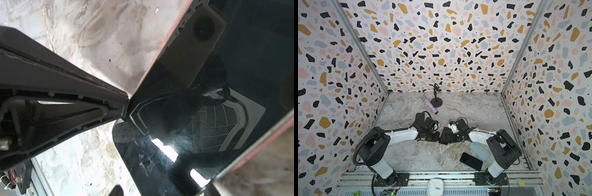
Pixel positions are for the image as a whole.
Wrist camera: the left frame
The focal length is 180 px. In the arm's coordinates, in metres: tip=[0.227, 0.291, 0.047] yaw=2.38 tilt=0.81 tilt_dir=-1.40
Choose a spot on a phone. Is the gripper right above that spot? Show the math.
Phone: at (274, 46)
Spot straight below the gripper: (182, 180)
Offset right in the picture ≈ 0.045 m
Offset up in the picture ≈ 0.068 m
Picture right, in the arm's axes = (cos(yaw), sin(yaw)) = (cos(2.38), sin(2.38)) = (-0.724, 0.690)
Picture up, in the arm's axes = (-sin(yaw), cos(yaw)) = (-0.690, -0.724)
Move = offset right * picture right + offset up * picture up = 0.045 * (-0.724, 0.690) + 0.068 * (-0.690, -0.724) = (-0.079, -0.018) m
Goal = tip + move = (0.227, 0.291) + (-0.079, -0.018) = (0.148, 0.273) m
Distance to move = sqrt((-0.079)^2 + (-0.018)^2) = 0.081 m
Lined up (within 0.02 m)? 0.081 >= 0.02, so no
